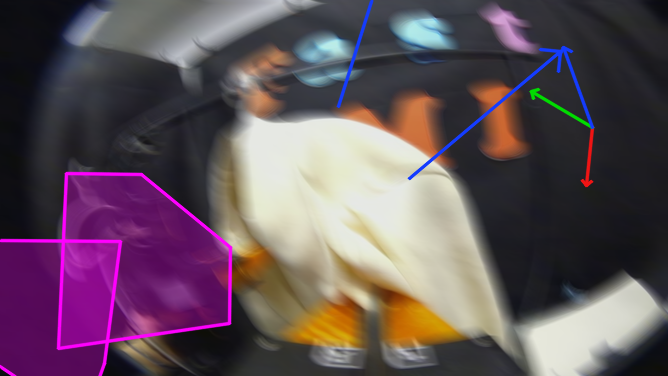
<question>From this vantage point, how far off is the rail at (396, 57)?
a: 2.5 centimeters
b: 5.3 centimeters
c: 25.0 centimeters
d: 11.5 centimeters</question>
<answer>c: 25.0 centimeters</answer>
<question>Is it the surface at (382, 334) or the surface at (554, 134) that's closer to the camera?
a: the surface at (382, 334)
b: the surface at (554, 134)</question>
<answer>a: the surface at (382, 334)</answer>
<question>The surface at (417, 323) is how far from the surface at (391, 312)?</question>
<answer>1.9 centimeters</answer>
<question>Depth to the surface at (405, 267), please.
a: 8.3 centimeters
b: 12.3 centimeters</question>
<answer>b: 12.3 centimeters</answer>
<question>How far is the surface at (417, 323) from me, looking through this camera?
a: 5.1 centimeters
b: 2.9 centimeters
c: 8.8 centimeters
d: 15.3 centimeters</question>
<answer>c: 8.8 centimeters</answer>
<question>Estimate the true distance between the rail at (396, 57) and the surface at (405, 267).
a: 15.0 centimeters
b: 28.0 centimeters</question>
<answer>b: 28.0 centimeters</answer>
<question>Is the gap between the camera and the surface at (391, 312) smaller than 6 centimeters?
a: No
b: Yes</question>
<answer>a: No</answer>
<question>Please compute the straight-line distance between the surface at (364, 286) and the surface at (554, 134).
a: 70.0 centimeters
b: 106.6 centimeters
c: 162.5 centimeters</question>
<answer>b: 106.6 centimeters</answer>
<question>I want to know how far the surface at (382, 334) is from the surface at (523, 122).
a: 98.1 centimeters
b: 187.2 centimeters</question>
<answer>a: 98.1 centimeters</answer>
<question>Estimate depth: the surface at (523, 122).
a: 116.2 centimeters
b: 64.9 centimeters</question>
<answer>b: 64.9 centimeters</answer>
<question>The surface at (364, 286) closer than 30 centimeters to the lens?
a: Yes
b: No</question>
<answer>a: Yes</answer>
